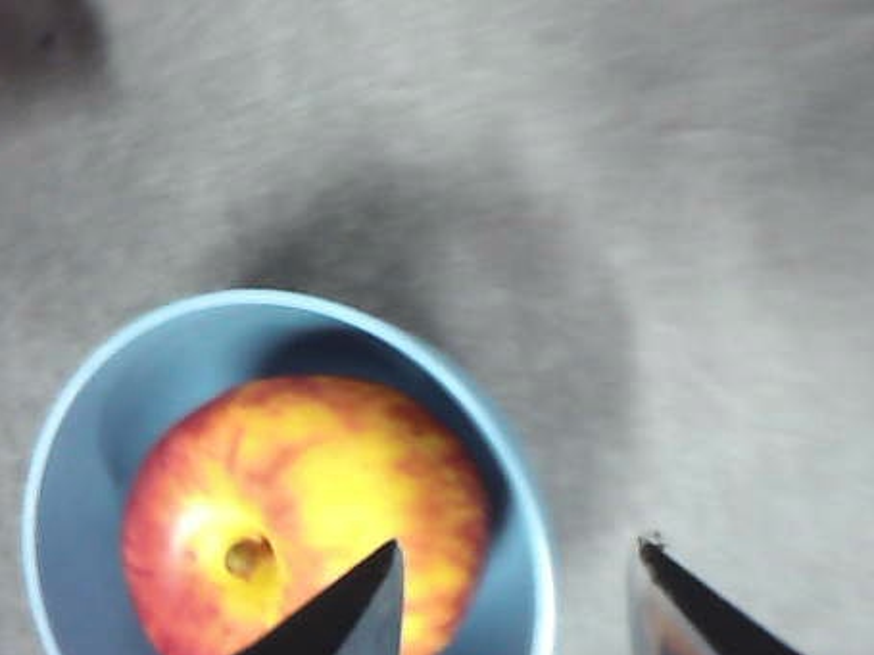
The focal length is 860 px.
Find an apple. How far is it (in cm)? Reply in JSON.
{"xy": [294, 513], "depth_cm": 17.3}
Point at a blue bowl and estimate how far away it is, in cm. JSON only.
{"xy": [85, 417], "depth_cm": 19.1}
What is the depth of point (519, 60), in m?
0.209
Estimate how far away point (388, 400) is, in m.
0.187
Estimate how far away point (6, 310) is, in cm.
25.4
